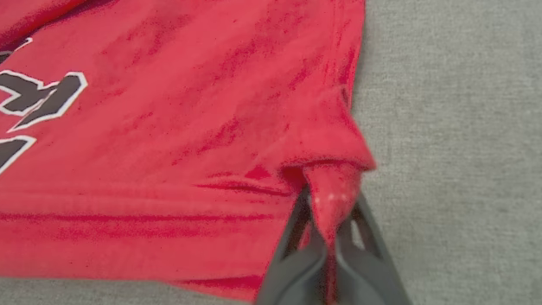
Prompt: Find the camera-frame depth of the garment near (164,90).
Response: That's 229mm.

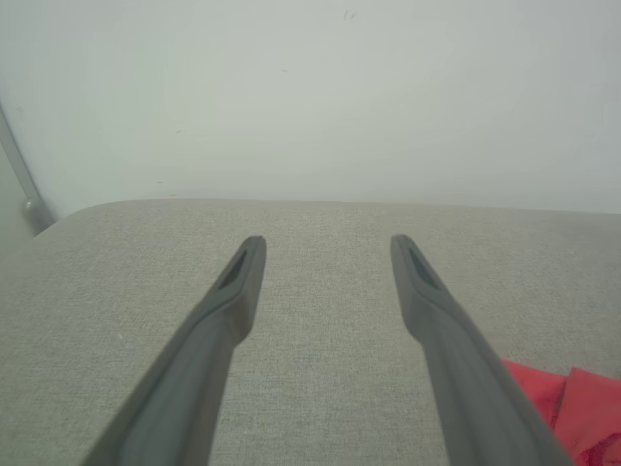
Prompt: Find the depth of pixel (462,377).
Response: That's 60mm.

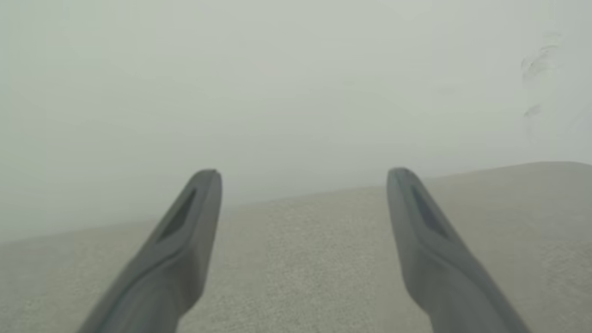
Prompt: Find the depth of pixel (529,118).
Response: That's 793mm.

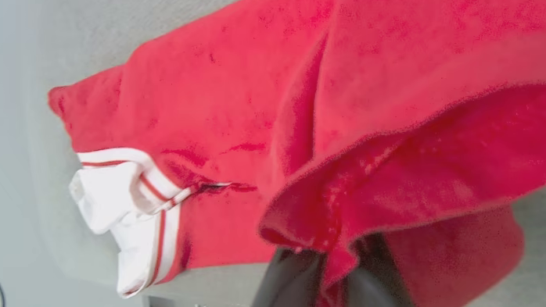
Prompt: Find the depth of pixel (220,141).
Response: That's 234mm.

